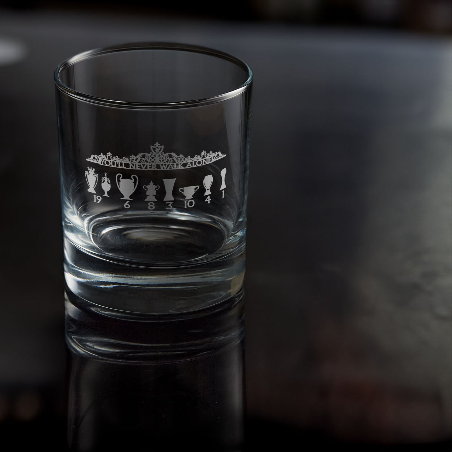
(1) depth from camera for the spot at (111,221)
(Unit: millimeters)
Solution: It's 517mm away.
(2) What's the distance to the glass base seen at (153,283) from the camera position, in millimeters?
Solution: It's 507mm away.
(3) how far the glass base seen at (153,283) from the clear drinking glass seen at (153,175)
(Unit: millimeters)
Solution: Close to 45mm.
(4) How much distance separates the camera from the clear drinking glass seen at (153,175), in millimeters?
Solution: The depth is 500mm.
(5) How far is the spot at (75,324) from where the picture was taken, in millimeters?
Solution: Approximately 527mm.
(6) For the log: distance between the spot at (161,331) and the spot at (111,221), in millimeters?
Solution: Roughly 50mm in a straight line.
